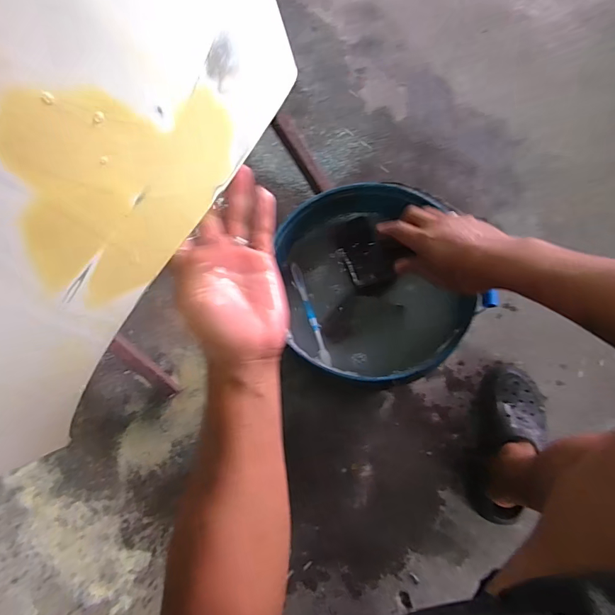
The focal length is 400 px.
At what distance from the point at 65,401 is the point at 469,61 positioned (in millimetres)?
1358

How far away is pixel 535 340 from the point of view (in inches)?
33.75

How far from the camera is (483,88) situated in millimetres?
1187

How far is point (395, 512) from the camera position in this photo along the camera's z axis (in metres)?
0.772

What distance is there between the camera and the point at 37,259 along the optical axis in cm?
21.3

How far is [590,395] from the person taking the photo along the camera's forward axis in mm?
808

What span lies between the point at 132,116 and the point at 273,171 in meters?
0.812

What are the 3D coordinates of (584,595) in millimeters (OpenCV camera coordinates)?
(216, 225, 305)

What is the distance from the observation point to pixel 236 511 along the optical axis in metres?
0.315

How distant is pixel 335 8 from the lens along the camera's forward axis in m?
1.202

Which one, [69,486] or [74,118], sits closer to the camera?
[74,118]

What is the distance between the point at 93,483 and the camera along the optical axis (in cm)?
80.6

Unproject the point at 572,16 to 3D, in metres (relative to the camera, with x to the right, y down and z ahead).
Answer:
(0.738, -0.807, 1.119)

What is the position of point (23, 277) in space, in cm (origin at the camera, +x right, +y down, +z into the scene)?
(-15.1, -1.6, 21.4)

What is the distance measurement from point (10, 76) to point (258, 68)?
0.485 feet

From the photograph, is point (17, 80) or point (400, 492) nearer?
point (17, 80)

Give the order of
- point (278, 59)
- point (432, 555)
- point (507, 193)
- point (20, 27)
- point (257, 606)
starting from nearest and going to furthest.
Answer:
1. point (20, 27)
2. point (278, 59)
3. point (257, 606)
4. point (432, 555)
5. point (507, 193)

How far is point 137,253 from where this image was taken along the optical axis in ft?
0.848

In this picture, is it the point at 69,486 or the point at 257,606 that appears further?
the point at 69,486

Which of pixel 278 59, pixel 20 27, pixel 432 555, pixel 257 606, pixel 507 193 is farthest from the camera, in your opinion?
pixel 507 193

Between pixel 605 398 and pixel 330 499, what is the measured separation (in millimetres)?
586

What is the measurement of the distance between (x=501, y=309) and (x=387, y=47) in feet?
2.715

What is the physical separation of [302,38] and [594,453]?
1.232 meters
